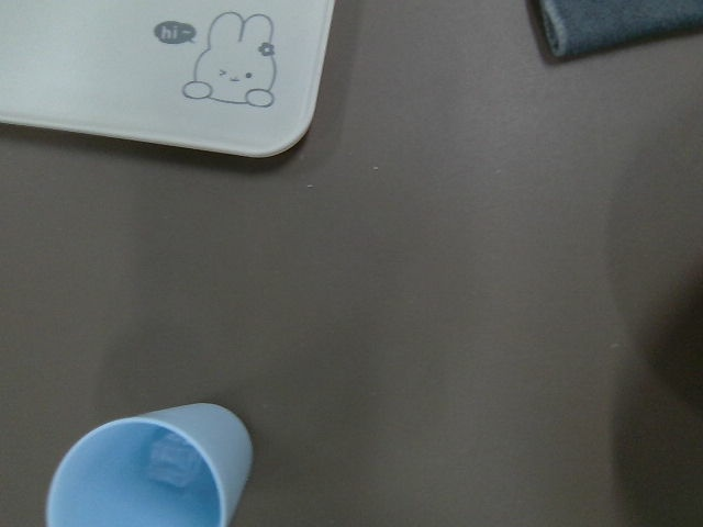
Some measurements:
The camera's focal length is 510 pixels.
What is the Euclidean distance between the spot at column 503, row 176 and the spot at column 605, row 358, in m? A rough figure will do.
Straight-line distance, the spot at column 503, row 176 to the spot at column 605, row 358: 0.12m.
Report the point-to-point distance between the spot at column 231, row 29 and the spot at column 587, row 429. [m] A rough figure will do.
In the real scene, the spot at column 231, row 29 and the spot at column 587, row 429 are separated by 0.33m, point to point.
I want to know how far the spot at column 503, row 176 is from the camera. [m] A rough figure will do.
From the viewpoint of this photo, the spot at column 503, row 176 is 0.31m away.
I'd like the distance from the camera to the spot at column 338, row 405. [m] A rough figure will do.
The distance from the camera to the spot at column 338, row 405 comes out to 0.29m.
